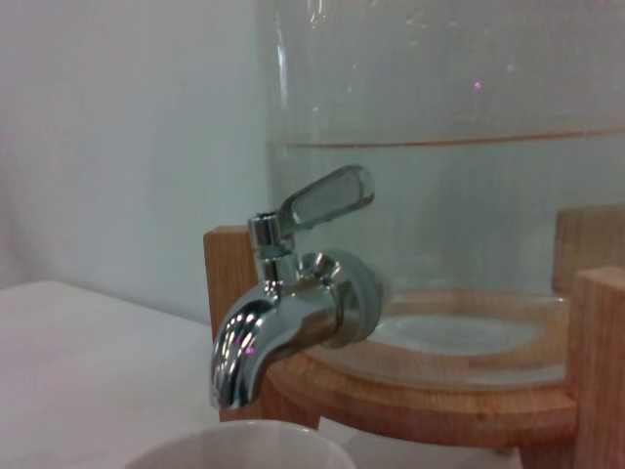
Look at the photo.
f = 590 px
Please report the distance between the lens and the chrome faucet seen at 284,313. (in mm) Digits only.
183

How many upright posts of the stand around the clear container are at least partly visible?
Three posts

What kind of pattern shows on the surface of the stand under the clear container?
The stand shows a brown wood grain with fine lines.

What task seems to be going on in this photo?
A cup seems to be in place to be filled with liquid from a dispenser.

